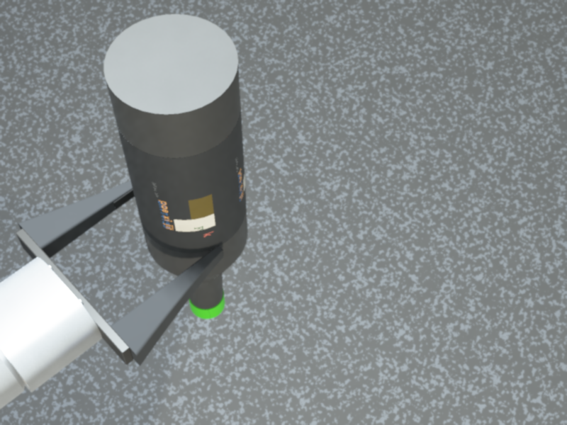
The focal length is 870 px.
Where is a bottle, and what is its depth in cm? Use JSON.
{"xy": [183, 143], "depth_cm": 49.5}
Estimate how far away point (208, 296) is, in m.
0.704
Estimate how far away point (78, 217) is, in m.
0.605
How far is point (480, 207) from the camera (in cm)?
165.0
